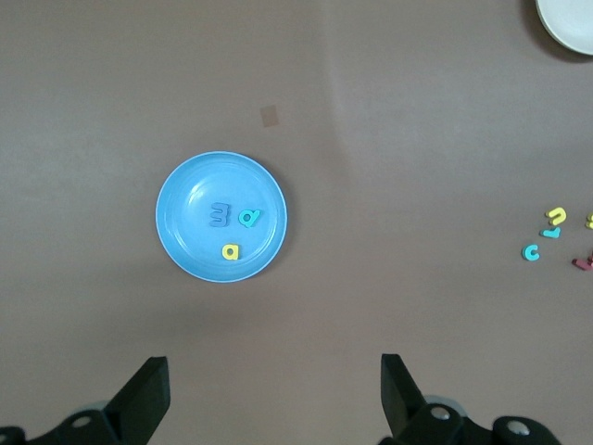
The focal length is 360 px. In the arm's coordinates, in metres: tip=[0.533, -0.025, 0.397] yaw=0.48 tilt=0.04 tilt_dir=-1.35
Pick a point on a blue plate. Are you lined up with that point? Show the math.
Blue plate: at (220, 204)
Where the gripper would land: (295, 232)
Offset right in the picture ≈ -0.115 m
Offset up in the picture ≈ 0.048 m
Picture right, in the arm's axes = (cos(yaw), sin(yaw)) = (cos(0.48), sin(0.48)) = (0.887, 0.462)
Picture up, in the arm's axes = (-sin(yaw), cos(yaw)) = (-0.462, 0.887)
Move = offset right × picture right + offset up × picture up = -0.115 × (0.887, 0.462) + 0.048 × (-0.462, 0.887) = (-0.124, -0.011) m
Target = tip + move = (0.533, -0.025) + (-0.124, -0.011) = (0.409, -0.036) m
Distance to move = √((-0.124)² + (-0.011)²) = 0.124 m
Lined up (within 0.02 m)? 0.124 ≥ 0.02, so no
